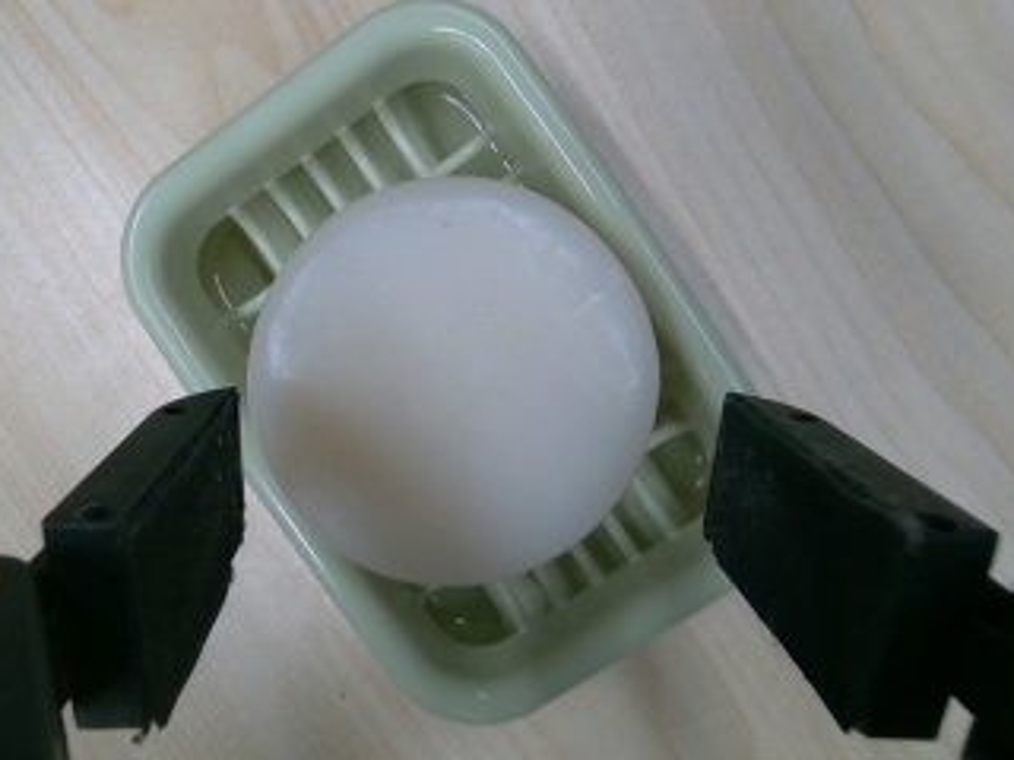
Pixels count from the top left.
Question: Could you tell me whether the white ball would fit into a gap 30 mm wide?
Answer: no

